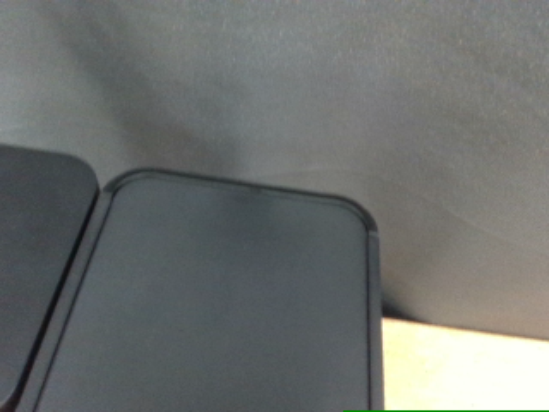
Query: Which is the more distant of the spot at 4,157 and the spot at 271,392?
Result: the spot at 4,157
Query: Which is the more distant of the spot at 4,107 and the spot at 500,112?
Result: the spot at 4,107
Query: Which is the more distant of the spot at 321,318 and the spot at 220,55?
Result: the spot at 220,55
